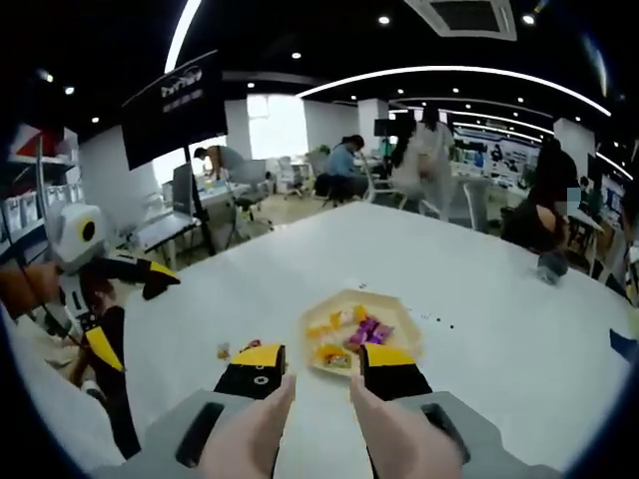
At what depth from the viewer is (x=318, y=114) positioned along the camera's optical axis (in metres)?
5.27

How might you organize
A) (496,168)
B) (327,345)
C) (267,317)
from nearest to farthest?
(327,345), (267,317), (496,168)

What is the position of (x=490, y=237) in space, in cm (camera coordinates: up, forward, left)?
(4.1, 67.0, -69.0)

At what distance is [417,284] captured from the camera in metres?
0.48

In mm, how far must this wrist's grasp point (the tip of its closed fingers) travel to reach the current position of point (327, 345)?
220

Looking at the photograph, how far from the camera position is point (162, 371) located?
26.8 centimetres

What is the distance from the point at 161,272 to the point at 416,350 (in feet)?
1.37

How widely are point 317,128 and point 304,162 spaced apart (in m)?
1.82

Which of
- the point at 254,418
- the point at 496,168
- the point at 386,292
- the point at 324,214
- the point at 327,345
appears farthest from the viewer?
the point at 496,168

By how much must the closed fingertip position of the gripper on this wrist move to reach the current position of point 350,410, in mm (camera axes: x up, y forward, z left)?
(-178, 106, -28)

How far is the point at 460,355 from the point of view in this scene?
28.0 cm

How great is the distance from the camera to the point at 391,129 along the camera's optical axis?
3220 millimetres

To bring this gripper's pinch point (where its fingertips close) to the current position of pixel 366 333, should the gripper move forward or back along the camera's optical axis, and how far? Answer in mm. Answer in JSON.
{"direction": "forward", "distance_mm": 215}

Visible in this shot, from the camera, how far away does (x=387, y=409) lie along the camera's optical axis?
0.05 m

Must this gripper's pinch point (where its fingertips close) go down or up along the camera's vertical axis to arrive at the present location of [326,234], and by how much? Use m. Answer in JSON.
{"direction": "up", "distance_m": 0.103}

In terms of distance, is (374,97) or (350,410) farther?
(374,97)

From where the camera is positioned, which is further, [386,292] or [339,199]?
[339,199]

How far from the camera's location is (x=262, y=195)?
8.587ft

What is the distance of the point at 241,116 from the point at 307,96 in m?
2.05

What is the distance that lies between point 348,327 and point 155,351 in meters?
0.42

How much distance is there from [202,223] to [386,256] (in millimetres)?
801

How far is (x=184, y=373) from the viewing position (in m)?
0.28

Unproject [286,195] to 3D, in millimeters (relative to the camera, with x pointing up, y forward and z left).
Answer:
(1215, 4812, 867)

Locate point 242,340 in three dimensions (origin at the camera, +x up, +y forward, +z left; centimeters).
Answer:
(-18.4, 36.3, 15.8)

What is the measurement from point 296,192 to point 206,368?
4.51 metres

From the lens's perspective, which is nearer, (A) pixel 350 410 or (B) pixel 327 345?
(A) pixel 350 410

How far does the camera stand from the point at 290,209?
12.297 ft
